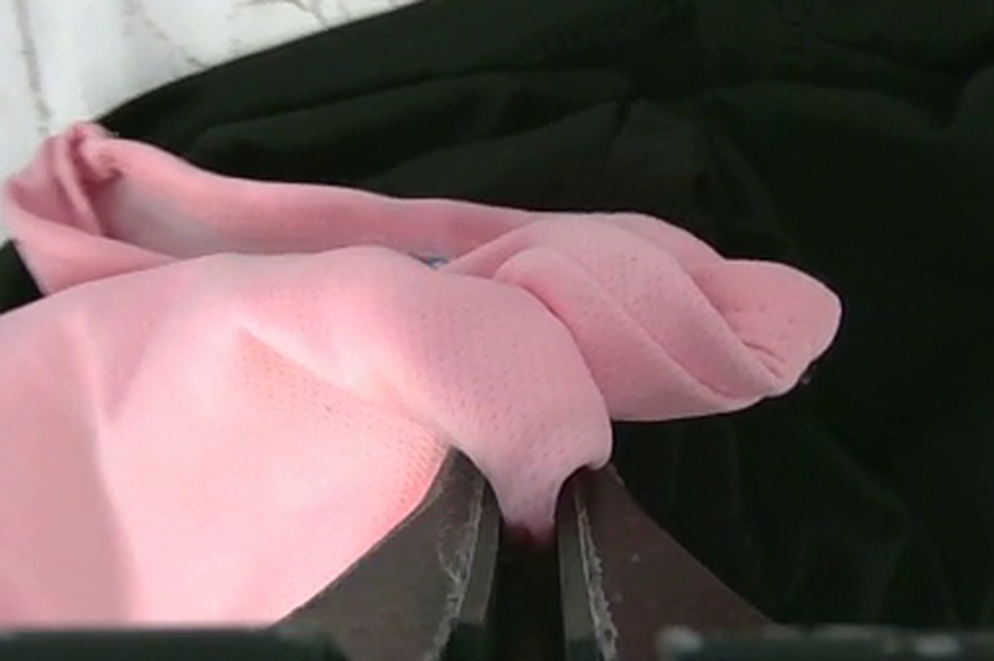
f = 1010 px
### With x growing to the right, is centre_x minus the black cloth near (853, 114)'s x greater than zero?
no

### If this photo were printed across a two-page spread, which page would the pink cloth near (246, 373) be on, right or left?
left

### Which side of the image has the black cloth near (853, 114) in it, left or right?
right

